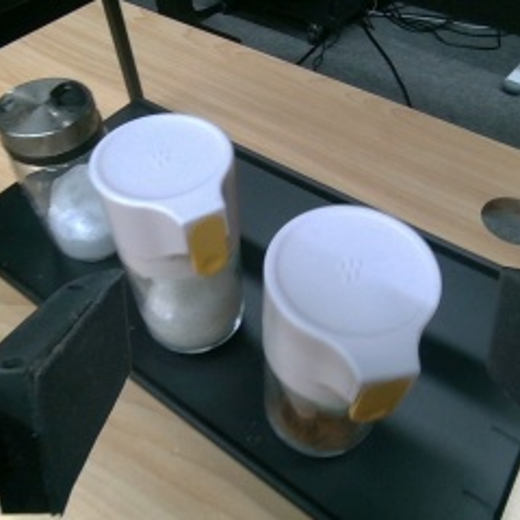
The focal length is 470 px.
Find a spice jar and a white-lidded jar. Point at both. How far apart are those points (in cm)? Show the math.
Spice jar: at (46, 115), depth: about 25.0 cm
White-lidded jar: at (163, 163), depth: about 19.4 cm
Gap across the image: about 8.3 cm
Depth gap = 25.0 - 19.4 = 5.6 cm
Distance = sqrt(gap across the image^2 + depth gap^2) = sqrt(8.3^2 + 5.6^2) = 10.0 cm
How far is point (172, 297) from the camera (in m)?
0.23
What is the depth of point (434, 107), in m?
1.48
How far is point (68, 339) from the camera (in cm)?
7.1
